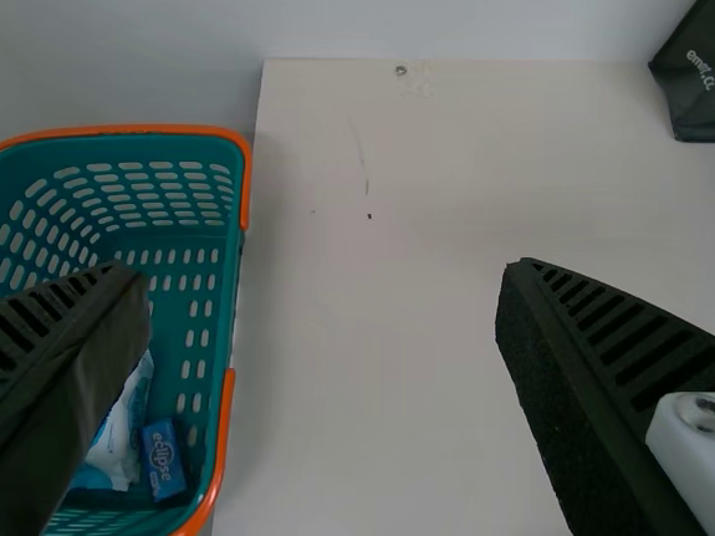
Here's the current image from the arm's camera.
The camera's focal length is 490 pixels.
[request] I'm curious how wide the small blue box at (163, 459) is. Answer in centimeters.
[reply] 3.8
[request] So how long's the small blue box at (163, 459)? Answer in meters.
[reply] 0.076
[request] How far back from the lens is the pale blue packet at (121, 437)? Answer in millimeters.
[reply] 489
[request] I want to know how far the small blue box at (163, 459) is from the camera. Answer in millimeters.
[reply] 502
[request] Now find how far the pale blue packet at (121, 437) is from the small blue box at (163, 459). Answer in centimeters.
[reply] 4.9
